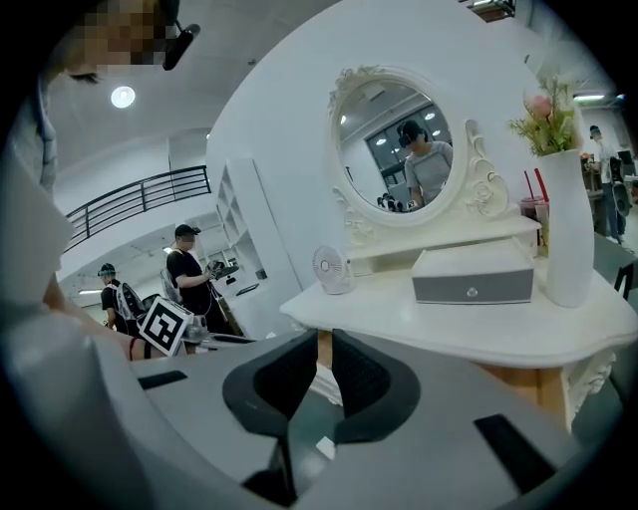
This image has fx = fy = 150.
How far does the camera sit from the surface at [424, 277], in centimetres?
28.0 centimetres.
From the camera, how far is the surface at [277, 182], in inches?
Roughly 40.9 inches.
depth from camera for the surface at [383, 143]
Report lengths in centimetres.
It's 49.3 centimetres away.
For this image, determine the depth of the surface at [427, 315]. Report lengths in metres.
The depth is 0.261 metres.
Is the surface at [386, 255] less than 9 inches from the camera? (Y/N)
N
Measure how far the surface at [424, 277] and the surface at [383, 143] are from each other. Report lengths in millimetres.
Estimated: 538 millimetres.
